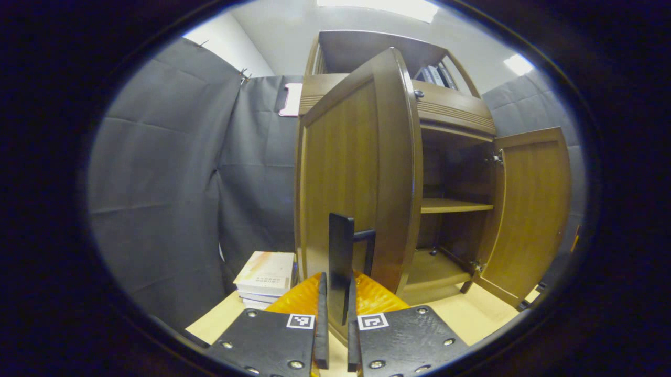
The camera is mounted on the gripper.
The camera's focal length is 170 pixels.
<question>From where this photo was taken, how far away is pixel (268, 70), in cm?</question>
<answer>The range from the camera to pixel (268, 70) is 177 centimeters.</answer>
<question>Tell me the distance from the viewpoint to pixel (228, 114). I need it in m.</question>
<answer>The z-distance from the camera to pixel (228, 114) is 0.80 meters.</answer>
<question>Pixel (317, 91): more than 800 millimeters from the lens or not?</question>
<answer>No.</answer>
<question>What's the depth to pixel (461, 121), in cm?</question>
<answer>Looking through the camera, pixel (461, 121) is about 32 centimeters away.</answer>
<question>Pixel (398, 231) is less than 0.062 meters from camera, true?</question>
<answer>No.</answer>
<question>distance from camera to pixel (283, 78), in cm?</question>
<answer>The distance from the camera to pixel (283, 78) is 96 centimeters.</answer>
